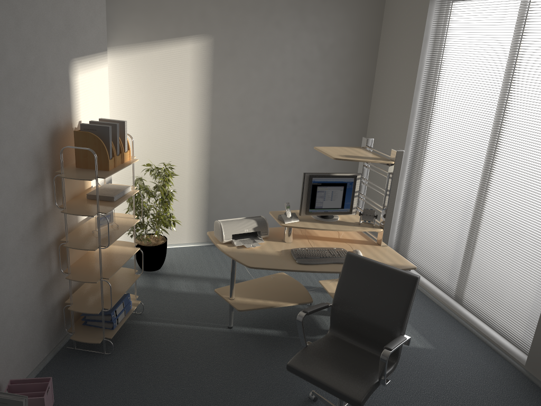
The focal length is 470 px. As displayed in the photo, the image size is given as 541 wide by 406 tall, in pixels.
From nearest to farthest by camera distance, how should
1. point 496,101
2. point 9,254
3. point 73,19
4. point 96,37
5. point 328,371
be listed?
point 328,371
point 9,254
point 73,19
point 96,37
point 496,101

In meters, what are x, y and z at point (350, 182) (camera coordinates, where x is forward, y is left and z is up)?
(3.97, -0.67, 0.17)

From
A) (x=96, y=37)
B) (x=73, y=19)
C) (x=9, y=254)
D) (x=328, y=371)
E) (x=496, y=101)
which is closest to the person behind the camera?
(x=328, y=371)

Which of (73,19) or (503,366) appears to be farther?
(503,366)

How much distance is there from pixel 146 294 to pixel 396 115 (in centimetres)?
323

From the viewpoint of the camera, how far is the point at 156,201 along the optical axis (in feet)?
15.7

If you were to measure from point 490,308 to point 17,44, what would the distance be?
4.10 metres

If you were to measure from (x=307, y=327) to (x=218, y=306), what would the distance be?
32.6 inches

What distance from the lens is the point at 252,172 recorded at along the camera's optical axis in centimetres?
543

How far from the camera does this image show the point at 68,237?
3.35m

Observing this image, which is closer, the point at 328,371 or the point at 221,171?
the point at 328,371

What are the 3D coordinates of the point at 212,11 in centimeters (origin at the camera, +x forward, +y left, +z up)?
(471, 58, 193)

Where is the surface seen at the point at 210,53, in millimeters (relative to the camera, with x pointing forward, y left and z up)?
(4836, 619, 1541)

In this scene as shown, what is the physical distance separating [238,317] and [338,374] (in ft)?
5.24

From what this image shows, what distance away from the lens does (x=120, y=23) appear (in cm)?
447

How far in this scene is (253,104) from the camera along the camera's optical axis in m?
5.17

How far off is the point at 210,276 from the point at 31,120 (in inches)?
95.4

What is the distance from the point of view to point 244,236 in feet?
12.9

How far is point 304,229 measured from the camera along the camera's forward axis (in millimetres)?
4245

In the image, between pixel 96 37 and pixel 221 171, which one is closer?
pixel 96 37

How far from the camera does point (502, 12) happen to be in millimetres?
3987

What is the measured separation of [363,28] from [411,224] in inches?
89.1

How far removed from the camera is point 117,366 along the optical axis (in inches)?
134
